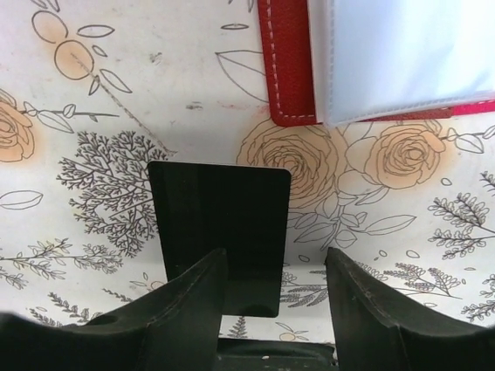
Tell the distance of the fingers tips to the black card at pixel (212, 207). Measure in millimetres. 36 millimeters
